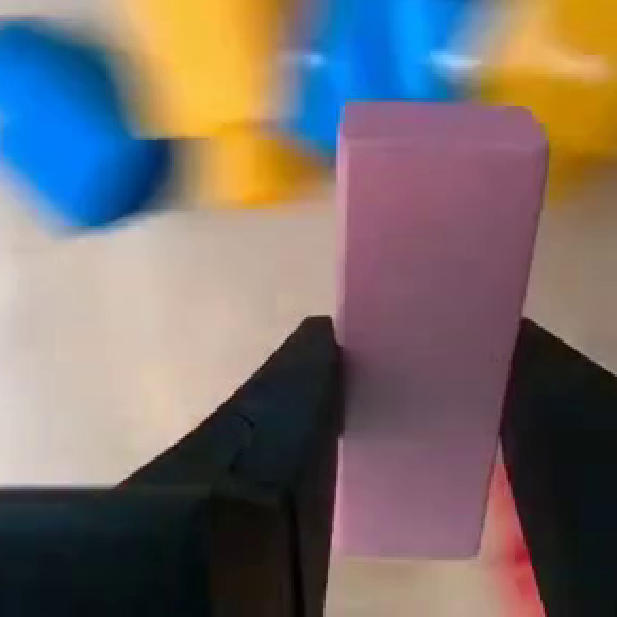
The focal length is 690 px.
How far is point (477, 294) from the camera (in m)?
0.086
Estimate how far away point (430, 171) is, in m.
0.078
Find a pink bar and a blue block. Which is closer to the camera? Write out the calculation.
Pink bar: pixel (441, 160), depth ≈ 7.8 cm
Blue block: pixel (35, 73), depth ≈ 16.1 cm
Compare the depths: 7.8 < 16.1
Closer: pink bar
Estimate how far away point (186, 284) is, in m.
0.199
